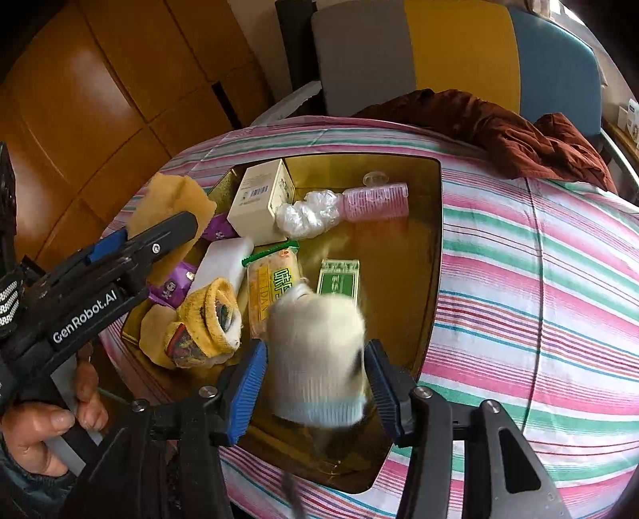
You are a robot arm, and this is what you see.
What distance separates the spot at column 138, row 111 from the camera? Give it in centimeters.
Roughly 58.9 centimeters.
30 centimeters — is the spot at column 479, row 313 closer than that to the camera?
Yes.
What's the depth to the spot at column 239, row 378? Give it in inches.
It's about 3.1 inches away.
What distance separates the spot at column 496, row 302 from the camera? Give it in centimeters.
Approximately 16.5 centimeters.
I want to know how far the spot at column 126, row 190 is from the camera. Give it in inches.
It's 26.6 inches away.
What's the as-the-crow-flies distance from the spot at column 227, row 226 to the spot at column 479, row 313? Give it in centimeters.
Somewhere around 26.3 centimeters.
